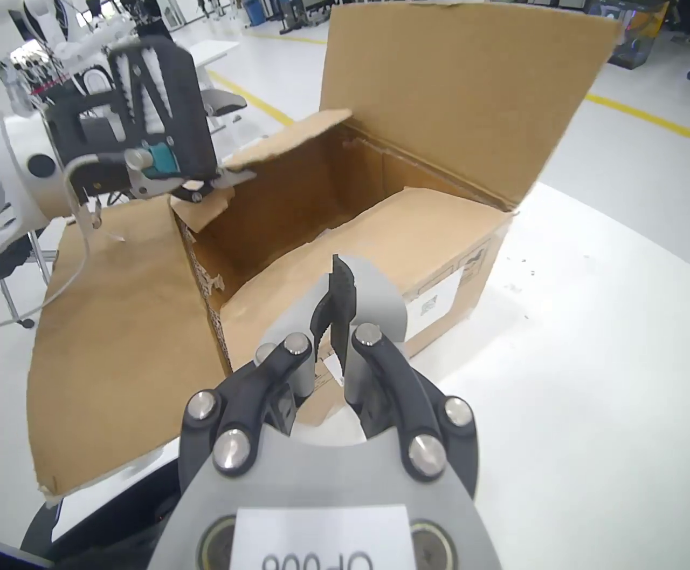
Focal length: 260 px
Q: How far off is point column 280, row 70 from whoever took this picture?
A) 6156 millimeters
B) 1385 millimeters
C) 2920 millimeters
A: C
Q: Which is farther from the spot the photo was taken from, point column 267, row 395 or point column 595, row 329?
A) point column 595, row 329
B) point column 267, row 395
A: A
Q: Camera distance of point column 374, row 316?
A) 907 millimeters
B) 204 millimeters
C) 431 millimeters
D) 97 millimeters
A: D
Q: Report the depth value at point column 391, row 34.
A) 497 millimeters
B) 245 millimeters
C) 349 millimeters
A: B
